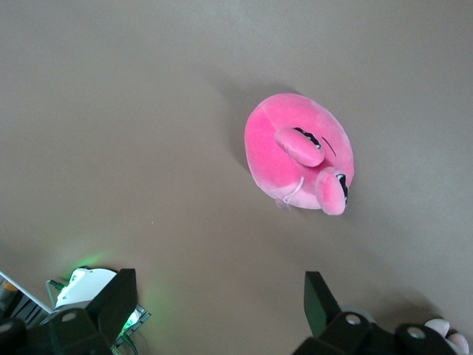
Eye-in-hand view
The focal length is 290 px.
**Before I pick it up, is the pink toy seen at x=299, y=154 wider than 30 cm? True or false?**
False.

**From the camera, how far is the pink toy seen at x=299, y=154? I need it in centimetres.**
Roughly 31.8 cm.

